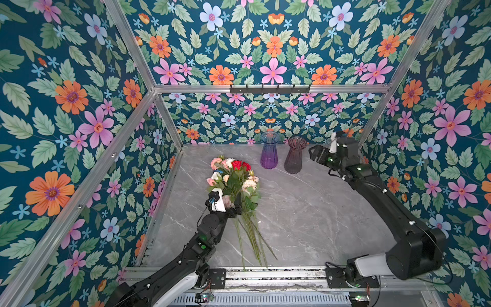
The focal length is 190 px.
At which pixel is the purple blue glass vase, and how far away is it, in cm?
(269, 153), 99.8 cm
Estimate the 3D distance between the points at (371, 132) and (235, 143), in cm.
85.3
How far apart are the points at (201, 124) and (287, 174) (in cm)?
59.3
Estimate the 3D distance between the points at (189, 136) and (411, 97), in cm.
120.3
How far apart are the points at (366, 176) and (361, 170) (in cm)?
2.2
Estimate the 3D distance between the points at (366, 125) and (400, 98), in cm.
24.7
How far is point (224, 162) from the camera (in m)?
1.009
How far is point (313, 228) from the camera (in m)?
0.885
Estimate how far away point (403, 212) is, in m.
0.459
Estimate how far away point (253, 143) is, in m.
1.254
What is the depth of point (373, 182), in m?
0.531
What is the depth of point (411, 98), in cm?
84.1
